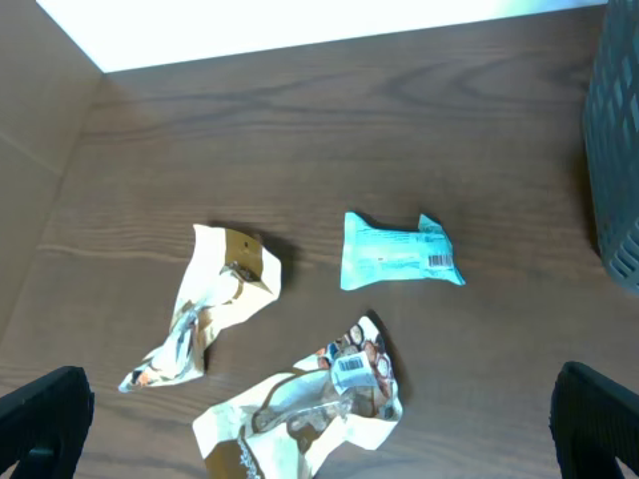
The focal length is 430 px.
Depth of the surface at (550, 202) from the viewer (meters)? Reply in plain English.
Maybe 0.464m.
What's the distance to the surface at (414, 33) from the camera position (meters)? Reply in plain English.
That's 0.601m.
What's the depth to the surface at (25, 124) (meters)? Reply in plain English.
0.623m from the camera.
What's the distance to the surface at (195, 136) from the camera position (meters)? Reply in plain English.
Roughly 0.640m.
Tell me how far into the scene the surface at (617, 349) sits, measured from the camera. Report lengths in meters. Reply in plain English.
0.398m from the camera.
Which sits further from the lens, the surface at (79, 152) or the surface at (368, 382)? Reply in plain English.
Looks like the surface at (79, 152).
What is the direct line distance between the surface at (617, 349) and the surface at (79, 152) (meters)? Reply in plain English.
Looks like 0.774m.
